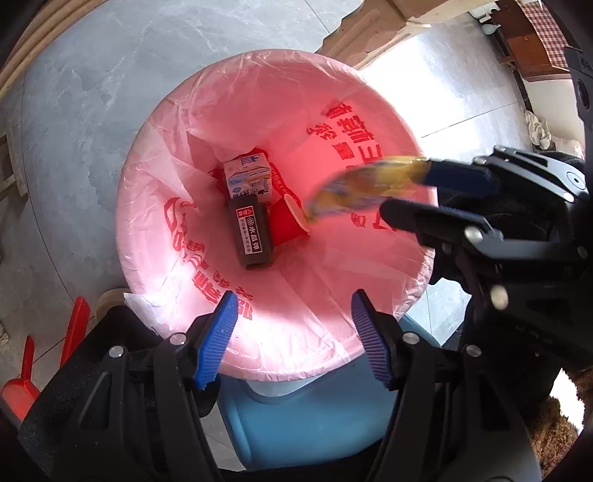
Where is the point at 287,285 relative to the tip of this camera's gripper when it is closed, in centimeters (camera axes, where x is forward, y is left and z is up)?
(16.6, 1.2, -2.7)

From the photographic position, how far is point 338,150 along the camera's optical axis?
9.78 inches

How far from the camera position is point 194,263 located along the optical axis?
8.00 inches

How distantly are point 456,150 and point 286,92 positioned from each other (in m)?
0.702

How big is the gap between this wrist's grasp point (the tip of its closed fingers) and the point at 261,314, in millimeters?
117

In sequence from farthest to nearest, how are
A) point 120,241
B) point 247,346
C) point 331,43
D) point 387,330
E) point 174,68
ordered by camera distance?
point 174,68
point 331,43
point 247,346
point 120,241
point 387,330

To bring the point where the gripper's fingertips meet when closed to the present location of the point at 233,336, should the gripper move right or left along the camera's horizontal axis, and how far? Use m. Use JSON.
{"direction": "left", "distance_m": 0.053}

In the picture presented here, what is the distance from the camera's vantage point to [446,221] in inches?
3.25

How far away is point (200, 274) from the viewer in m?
0.221

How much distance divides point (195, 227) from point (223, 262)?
5.9 centimetres

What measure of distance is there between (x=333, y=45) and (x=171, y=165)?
305 mm

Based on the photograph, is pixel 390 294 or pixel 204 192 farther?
pixel 204 192

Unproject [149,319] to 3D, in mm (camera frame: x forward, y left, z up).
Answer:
(115, 92, -51)

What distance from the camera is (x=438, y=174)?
106 millimetres

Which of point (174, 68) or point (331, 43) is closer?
point (331, 43)

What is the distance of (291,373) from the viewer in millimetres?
159

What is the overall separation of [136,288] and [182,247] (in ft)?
0.291

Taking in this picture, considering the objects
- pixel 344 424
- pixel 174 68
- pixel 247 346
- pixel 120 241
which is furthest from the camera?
pixel 174 68

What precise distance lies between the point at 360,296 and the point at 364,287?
0.443 feet

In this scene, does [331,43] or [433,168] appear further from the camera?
[331,43]

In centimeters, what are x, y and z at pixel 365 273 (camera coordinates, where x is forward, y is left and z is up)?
(24.3, -7.6, -3.8)

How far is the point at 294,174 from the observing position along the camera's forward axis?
341mm

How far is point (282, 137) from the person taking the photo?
0.258 m

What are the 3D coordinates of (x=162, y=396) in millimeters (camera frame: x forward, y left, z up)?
(45, 39, -46)

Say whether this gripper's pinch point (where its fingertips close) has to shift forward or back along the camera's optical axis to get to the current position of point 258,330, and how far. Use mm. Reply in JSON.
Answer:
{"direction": "forward", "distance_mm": 71}

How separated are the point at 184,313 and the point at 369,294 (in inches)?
6.83

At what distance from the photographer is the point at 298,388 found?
0.838 ft
